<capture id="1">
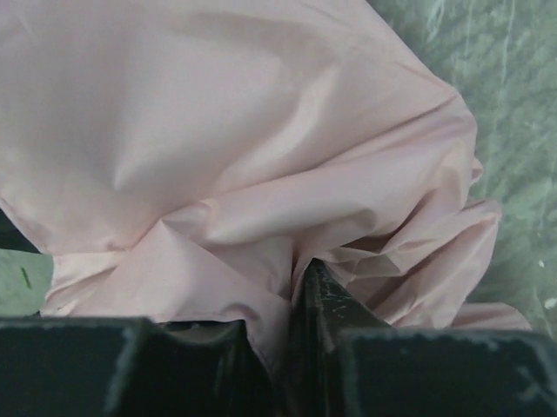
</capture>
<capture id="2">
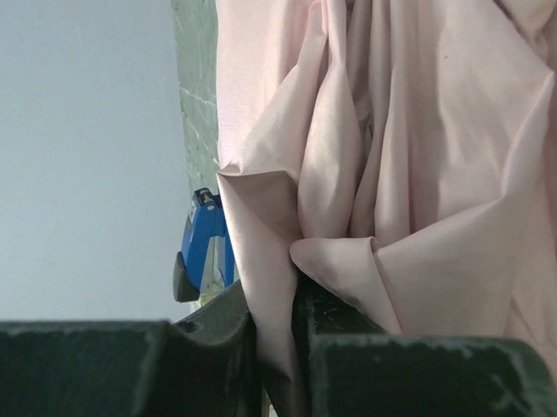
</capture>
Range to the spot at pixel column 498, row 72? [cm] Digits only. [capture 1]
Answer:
16.9
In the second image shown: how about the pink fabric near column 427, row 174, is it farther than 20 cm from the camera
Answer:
no
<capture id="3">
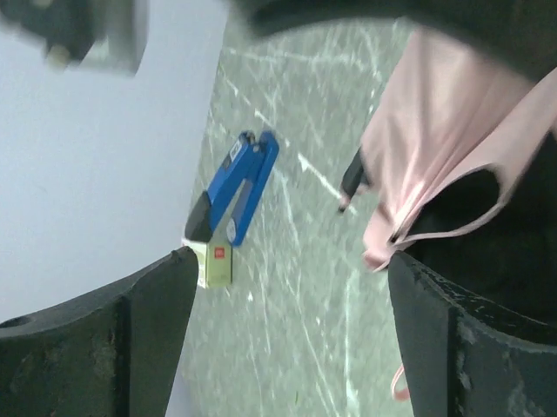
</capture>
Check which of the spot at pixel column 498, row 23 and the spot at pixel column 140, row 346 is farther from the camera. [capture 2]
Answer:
spot at pixel column 498, row 23
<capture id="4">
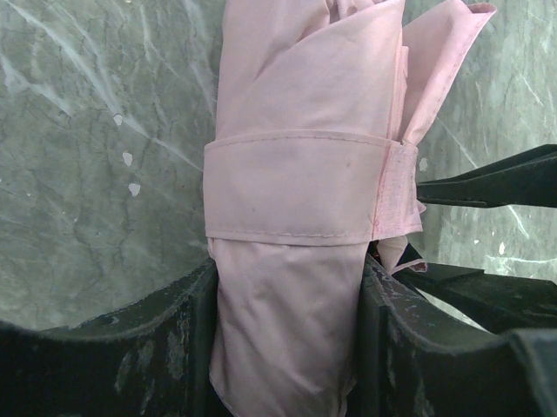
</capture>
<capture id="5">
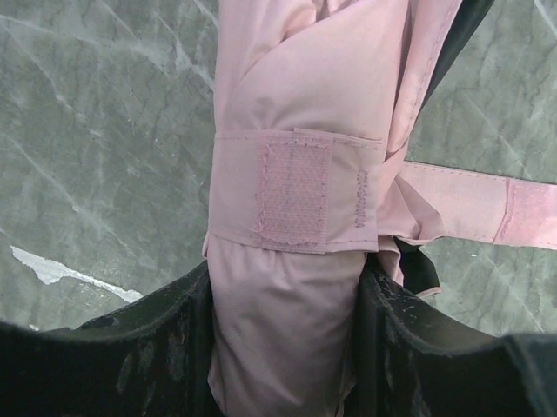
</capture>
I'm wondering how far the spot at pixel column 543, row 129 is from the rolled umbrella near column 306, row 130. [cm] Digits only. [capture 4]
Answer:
24.1
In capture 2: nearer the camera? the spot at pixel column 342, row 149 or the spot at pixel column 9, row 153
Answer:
spot at pixel column 342, row 149
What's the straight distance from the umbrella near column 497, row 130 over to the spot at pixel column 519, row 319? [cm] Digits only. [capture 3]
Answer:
7.9
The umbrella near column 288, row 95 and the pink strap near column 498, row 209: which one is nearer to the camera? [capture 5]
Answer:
umbrella
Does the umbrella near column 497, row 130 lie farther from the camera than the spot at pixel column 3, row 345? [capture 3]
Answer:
yes
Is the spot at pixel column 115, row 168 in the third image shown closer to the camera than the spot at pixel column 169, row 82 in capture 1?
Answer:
no
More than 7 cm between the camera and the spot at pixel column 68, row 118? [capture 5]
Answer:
yes
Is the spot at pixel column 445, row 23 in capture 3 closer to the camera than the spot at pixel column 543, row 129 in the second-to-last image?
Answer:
yes
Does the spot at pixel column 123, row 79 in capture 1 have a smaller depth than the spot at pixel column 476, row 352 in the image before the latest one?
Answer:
no
